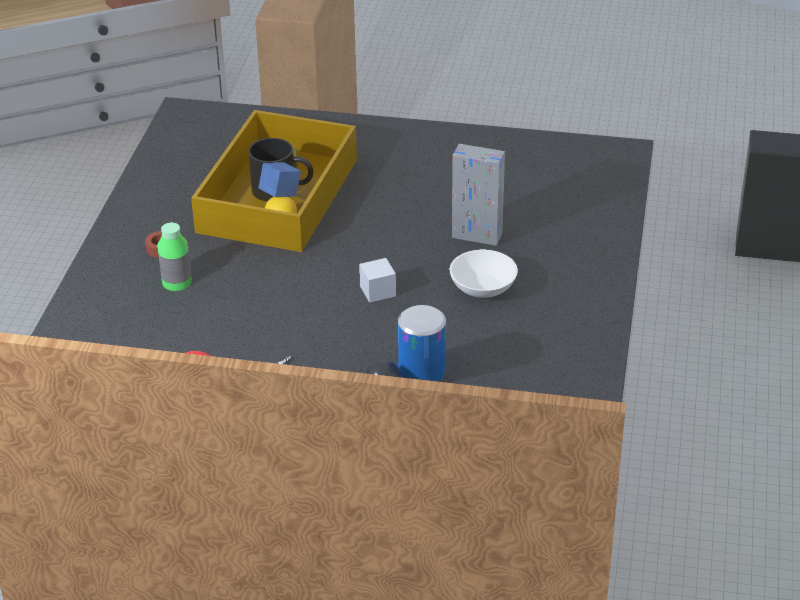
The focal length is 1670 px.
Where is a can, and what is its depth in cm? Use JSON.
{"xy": [422, 343], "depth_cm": 254.5}
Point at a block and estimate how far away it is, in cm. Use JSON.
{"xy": [377, 280], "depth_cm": 275.0}
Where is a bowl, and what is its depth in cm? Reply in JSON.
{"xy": [483, 273], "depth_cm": 282.2}
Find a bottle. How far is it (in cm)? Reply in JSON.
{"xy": [174, 258], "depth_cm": 276.2}
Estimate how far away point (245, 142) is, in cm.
307.7
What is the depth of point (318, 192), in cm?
291.6
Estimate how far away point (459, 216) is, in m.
2.878
